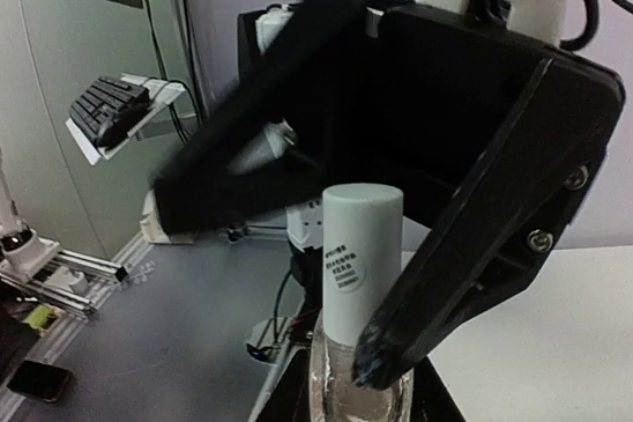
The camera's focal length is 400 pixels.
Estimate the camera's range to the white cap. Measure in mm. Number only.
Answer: 79
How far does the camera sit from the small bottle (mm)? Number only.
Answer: 74
